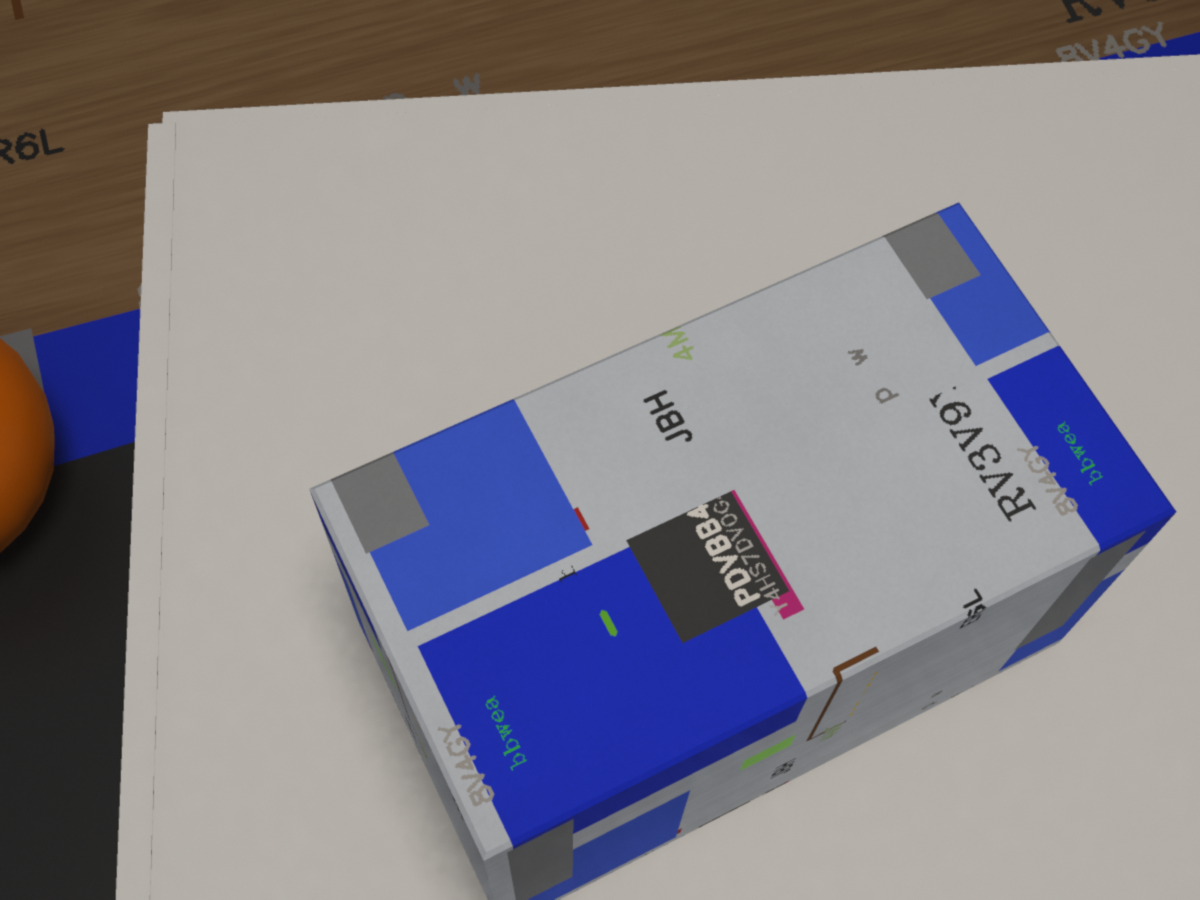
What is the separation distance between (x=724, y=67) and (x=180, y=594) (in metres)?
0.346

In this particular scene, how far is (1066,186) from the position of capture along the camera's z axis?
37.0 cm

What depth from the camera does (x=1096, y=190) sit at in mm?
369

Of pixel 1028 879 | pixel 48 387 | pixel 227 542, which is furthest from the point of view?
pixel 48 387

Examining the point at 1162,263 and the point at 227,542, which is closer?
the point at 227,542

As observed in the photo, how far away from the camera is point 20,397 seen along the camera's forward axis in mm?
472

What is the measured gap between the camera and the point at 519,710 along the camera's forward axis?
0.244m

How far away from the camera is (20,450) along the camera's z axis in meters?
0.469

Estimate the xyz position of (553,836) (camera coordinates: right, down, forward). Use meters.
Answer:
(-0.007, 0.059, 0.245)

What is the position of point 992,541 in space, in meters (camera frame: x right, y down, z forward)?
(0.063, 0.015, 0.257)

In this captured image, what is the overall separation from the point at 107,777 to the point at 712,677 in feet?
0.964

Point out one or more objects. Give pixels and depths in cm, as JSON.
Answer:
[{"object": "box", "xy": [734, 552], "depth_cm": 25.5}]

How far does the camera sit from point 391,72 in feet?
1.945

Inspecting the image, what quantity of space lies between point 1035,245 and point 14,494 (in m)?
0.295

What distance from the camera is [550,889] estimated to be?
0.938 ft

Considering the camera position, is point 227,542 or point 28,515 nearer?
point 227,542

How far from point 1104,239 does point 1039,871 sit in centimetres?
14.4

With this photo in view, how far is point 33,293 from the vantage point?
0.551 metres
